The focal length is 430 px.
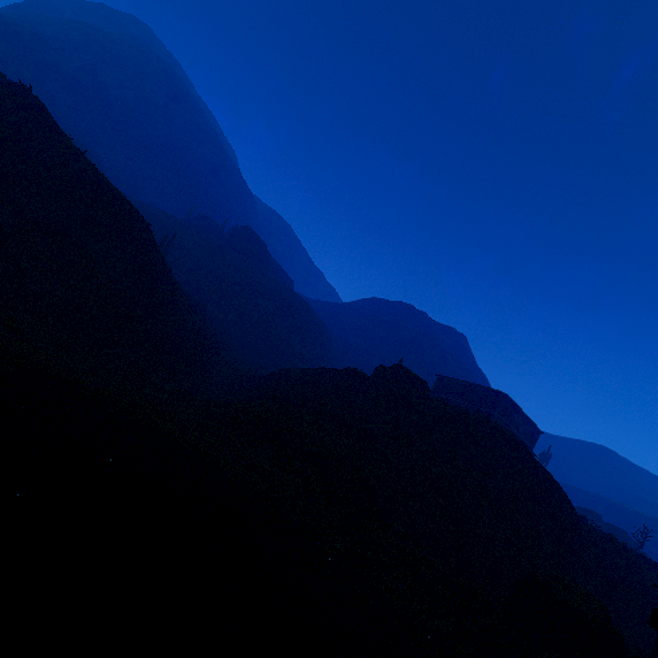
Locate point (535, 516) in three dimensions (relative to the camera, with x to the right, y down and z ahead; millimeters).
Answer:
(10863, 10018, 22989)

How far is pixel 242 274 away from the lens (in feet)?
203

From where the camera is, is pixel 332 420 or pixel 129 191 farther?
pixel 129 191

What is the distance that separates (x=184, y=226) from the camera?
6363 cm

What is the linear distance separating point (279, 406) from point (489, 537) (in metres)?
12.3

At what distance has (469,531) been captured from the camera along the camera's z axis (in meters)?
20.4

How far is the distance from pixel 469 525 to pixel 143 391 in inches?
655

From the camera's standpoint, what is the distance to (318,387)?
28998mm

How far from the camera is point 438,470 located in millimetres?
22854

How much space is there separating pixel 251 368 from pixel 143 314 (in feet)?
62.3

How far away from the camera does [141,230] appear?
94.6ft

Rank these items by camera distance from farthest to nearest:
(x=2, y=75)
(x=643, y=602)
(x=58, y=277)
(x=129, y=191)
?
(x=129, y=191) > (x=2, y=75) > (x=643, y=602) > (x=58, y=277)

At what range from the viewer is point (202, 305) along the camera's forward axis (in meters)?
45.7

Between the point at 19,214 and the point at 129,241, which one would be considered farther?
the point at 129,241

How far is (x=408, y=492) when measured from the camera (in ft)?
67.1

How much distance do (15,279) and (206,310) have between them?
85.3 feet

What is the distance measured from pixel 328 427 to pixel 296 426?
11.2 feet

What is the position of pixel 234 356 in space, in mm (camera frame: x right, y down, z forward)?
(-9802, 2946, 43378)

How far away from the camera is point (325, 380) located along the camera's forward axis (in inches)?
1192

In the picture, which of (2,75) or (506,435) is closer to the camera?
(506,435)

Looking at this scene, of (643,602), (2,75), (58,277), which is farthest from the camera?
(2,75)

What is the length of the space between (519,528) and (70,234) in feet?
94.1

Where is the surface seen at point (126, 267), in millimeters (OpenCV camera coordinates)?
(-12422, -3664, 25806)
